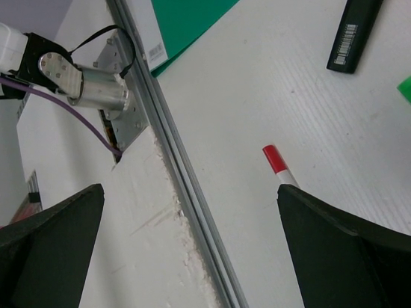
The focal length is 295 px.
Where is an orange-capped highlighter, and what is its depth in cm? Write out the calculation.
Pixel: (359, 20)
Edge pixels: (343, 10), (374, 21)
Size in pixels = √((374 − 343)² + (21 − 10)²) = 33 px
Physical size ≈ 2.6 cm
Distance = focal length × physical size / size in pixels = 295 × 2.6 / 33 = 23.2 cm
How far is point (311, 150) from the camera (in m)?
0.275
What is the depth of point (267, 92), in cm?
30.9
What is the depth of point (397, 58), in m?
0.227
